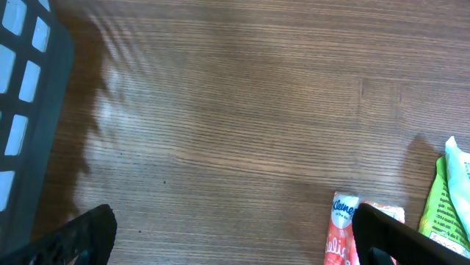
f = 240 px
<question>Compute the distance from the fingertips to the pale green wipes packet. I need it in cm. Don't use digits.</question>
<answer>twenty centimetres</answer>
